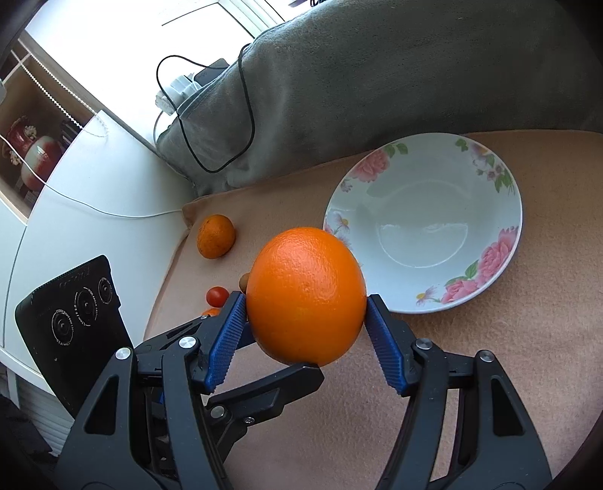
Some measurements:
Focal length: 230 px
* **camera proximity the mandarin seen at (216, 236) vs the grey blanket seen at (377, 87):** The grey blanket
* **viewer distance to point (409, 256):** 0.18 m
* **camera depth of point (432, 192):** 0.19 m
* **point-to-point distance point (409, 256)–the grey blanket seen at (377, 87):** 0.16 m
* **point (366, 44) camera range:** 0.14 m
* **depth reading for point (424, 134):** 0.20 m
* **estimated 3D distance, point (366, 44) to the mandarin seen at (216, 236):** 0.32 m
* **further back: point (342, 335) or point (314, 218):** Point (314, 218)
